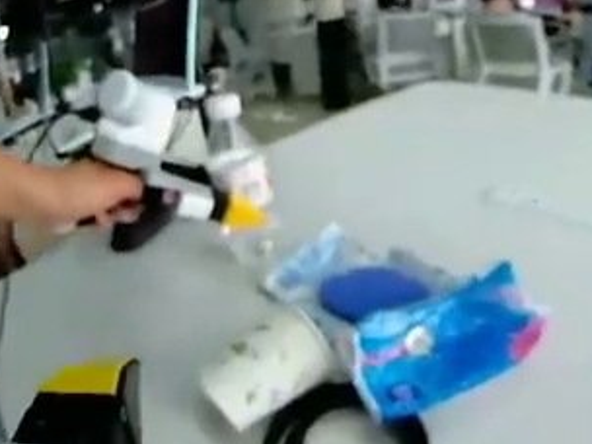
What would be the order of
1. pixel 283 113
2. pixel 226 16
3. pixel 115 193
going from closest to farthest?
pixel 115 193, pixel 283 113, pixel 226 16

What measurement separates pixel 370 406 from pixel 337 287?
15.3cm

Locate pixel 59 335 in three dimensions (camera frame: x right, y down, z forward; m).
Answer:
(-0.262, 0.127, 0.387)

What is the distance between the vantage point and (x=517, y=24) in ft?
6.240

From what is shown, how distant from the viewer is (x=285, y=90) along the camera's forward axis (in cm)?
452.9

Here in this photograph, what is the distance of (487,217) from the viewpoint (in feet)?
1.439

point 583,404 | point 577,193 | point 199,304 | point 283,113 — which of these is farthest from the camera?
point 283,113

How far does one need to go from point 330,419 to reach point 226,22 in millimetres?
5085

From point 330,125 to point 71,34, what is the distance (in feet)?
15.751

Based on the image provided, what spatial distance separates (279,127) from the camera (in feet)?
11.705

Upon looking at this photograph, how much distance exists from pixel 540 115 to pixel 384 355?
27.35 inches

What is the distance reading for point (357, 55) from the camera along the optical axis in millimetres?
3422

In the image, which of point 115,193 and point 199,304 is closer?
point 115,193

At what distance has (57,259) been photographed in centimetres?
53.6

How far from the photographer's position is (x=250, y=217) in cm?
39.7

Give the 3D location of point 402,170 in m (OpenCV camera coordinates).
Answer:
(0.155, -0.075, 0.590)

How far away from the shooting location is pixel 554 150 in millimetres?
557

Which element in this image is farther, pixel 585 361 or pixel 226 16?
pixel 226 16

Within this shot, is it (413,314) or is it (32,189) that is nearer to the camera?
(413,314)

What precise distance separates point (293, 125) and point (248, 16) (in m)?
1.983

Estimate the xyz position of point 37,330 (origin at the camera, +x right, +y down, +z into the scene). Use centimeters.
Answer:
(-30.2, 12.8, 39.8)

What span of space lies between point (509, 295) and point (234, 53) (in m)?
4.812

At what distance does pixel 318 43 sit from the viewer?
3.453 meters
